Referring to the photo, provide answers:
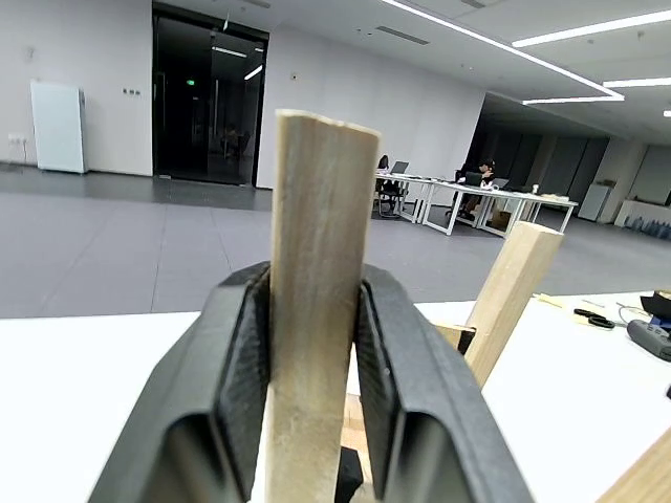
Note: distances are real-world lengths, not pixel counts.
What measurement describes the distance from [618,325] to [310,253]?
0.898 metres

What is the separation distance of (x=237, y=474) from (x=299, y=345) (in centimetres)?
3.1

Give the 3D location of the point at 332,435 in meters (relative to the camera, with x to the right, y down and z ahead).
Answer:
(0.000, 0.053, 0.097)

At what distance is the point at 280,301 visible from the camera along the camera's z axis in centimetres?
8.1

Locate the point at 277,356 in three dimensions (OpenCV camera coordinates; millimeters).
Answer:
(-15, 25, 86)

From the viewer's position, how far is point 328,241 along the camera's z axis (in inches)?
3.06

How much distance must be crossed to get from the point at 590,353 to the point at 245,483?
68.0 cm

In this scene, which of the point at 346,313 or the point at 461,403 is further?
the point at 346,313

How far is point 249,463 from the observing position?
0.225 feet

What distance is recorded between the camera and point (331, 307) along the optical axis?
3.22 inches

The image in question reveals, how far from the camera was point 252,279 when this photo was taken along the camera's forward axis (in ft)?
0.270

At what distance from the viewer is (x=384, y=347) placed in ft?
0.210

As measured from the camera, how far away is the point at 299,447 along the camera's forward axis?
98 mm

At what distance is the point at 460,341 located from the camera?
0.771ft

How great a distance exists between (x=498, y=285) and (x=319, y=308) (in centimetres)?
17.6

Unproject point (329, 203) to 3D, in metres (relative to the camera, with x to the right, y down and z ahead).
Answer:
(-0.001, -0.014, 0.076)

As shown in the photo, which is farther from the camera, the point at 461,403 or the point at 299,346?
the point at 299,346

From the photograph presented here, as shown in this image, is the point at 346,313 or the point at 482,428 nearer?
the point at 482,428

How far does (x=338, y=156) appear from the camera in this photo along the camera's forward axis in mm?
74
